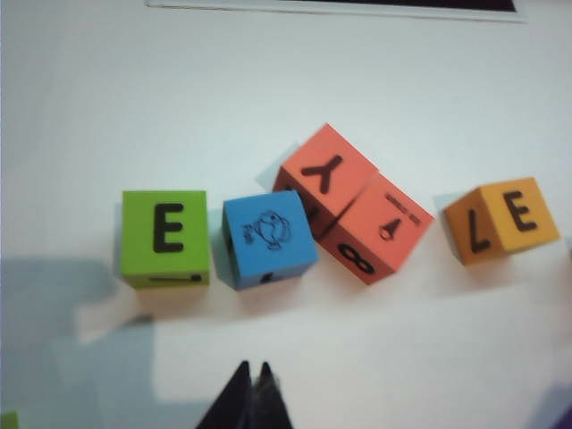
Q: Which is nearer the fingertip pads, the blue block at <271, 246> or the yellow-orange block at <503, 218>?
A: The blue block
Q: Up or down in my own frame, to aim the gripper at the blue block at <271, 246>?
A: Down
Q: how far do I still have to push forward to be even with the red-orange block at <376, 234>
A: 16.5 centimeters
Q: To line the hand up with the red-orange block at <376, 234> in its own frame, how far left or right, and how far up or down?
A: 6.3 centimeters to the right, 6.2 centimeters down
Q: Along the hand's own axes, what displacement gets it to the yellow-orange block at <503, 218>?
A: 15.8 centimeters to the right, 6.5 centimeters down, 19.3 centimeters forward
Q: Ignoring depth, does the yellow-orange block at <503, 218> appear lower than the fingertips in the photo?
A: No
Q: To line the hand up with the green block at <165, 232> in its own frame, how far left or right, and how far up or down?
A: 6.8 centimeters to the left, 4.7 centimeters down
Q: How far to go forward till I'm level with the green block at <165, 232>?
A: 14.2 centimeters
